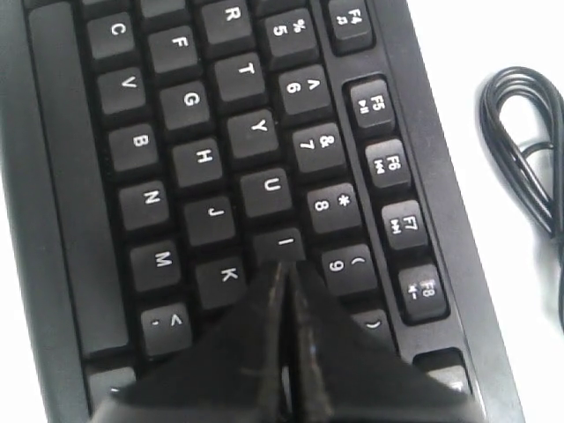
depth to the keyboard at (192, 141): 13.7 cm
wrist-cam TCP alignment to the keyboard: 2.9 cm left, 4.1 cm up
